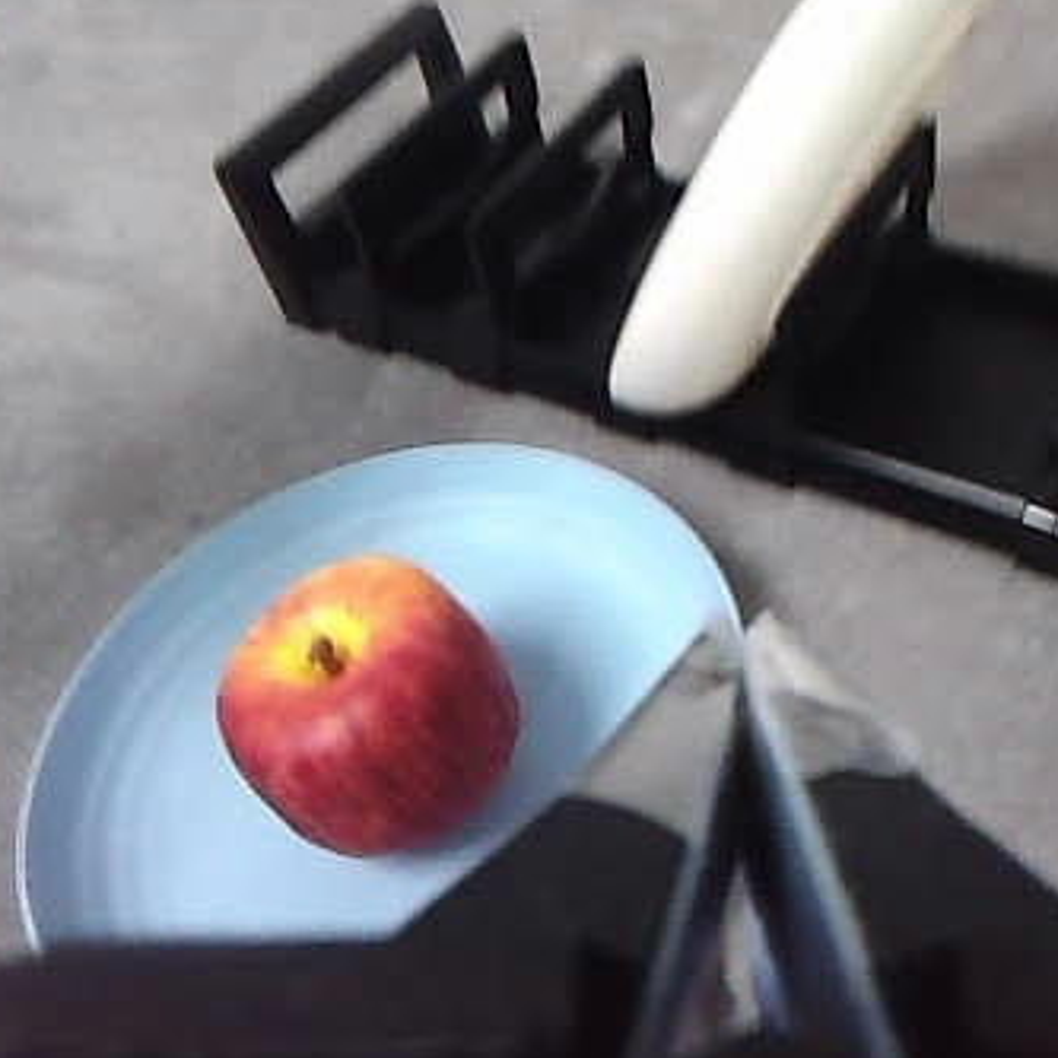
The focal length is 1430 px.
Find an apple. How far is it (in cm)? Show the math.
Pixel: (370, 706)
Endpoints: (274, 601), (463, 816)
Size in pixels = √((463 - 274)² + (816 - 601)²) = 286 px
True size ≈ 7.3 cm
Distance from the camera = focal length · true size / size in pixels = 1430 · 7.3 / 286 = 36.5 cm
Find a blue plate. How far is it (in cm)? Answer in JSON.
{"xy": [586, 579], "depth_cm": 43.7}
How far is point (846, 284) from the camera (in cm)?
48.1
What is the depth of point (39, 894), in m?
0.369
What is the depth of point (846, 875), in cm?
8.7
